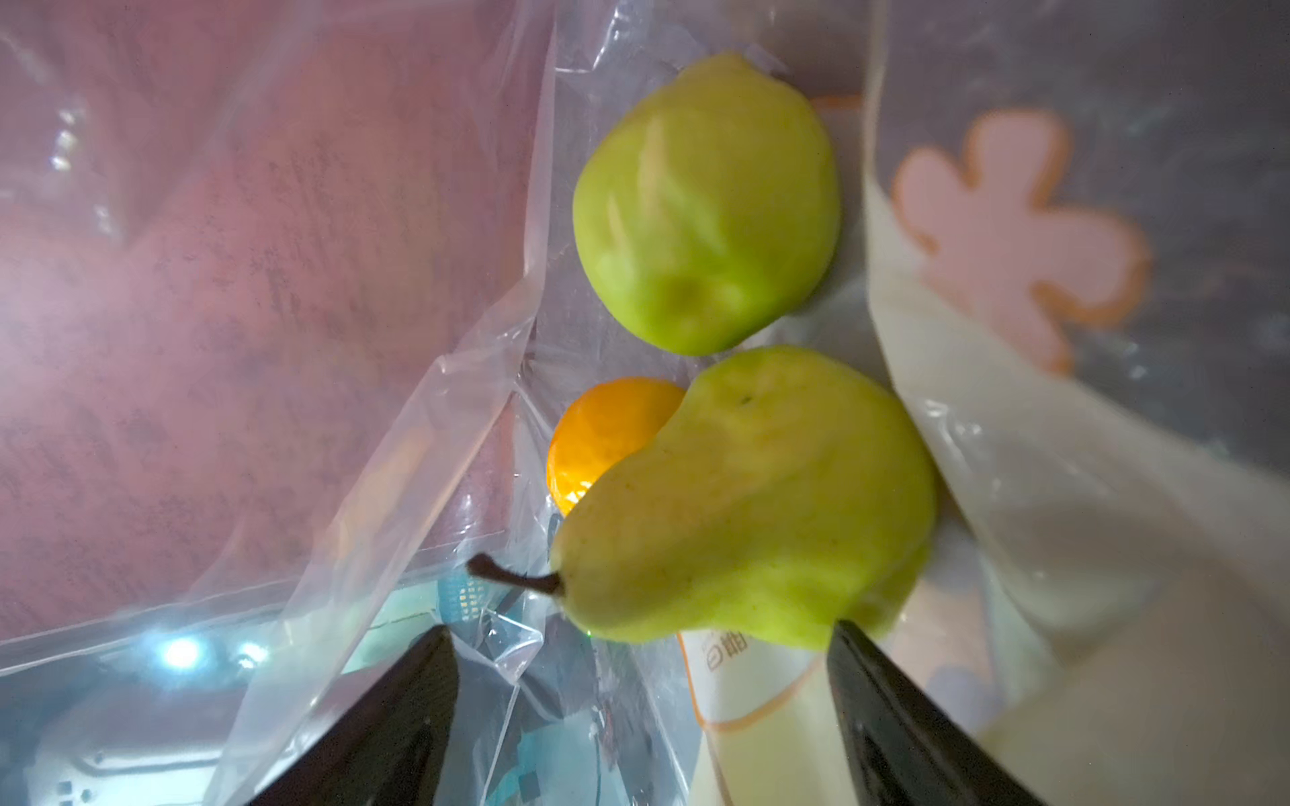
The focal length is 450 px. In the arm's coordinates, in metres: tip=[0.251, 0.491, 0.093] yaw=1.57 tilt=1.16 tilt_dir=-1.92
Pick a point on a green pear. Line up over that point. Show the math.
Green pear: at (754, 502)
Going straight down, the gripper lands at: (781, 607)
Gap right in the picture ≈ -0.001 m
Gap up in the picture ≈ 0.026 m
Picture right, in the arm's axes = (cos(yaw), sin(yaw)) = (cos(1.57), sin(1.57)) = (0.001, 1.000)
Picture up, in the arm's axes = (-sin(yaw), cos(yaw)) = (-1.000, 0.001)
Move = gap right · picture right + gap up · picture up = -0.001 · (0.001, 1.000) + 0.026 · (-1.000, 0.001) = (-0.026, -0.001) m
New position = tip + move = (0.251, 0.491) + (-0.026, -0.001) = (0.225, 0.490) m
Length of the move = √((-0.026)² + (-0.001)²) = 0.026 m
Lined up already (within 0.02 m)? 0.026 ≥ 0.02, so no
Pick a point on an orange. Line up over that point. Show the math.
Orange: at (606, 431)
Going straight down, the gripper lands at: (781, 607)
Gap right in the picture ≈ -0.078 m
Gap up in the picture ≈ 0.027 m
Picture right, in the arm's axes = (cos(yaw), sin(yaw)) = (cos(1.57), sin(1.57)) = (0.001, 1.000)
Picture up, in the arm's axes = (-sin(yaw), cos(yaw)) = (-1.000, 0.001)
Move = gap right · picture right + gap up · picture up = -0.078 · (0.001, 1.000) + 0.027 · (-1.000, 0.001) = (-0.027, -0.078) m
New position = tip + move = (0.251, 0.491) + (-0.027, -0.078) = (0.224, 0.413) m
Length of the move = √((-0.027)² + (-0.078)²) = 0.083 m
Lined up already (within 0.02 m)? 0.083 ≥ 0.02, so no
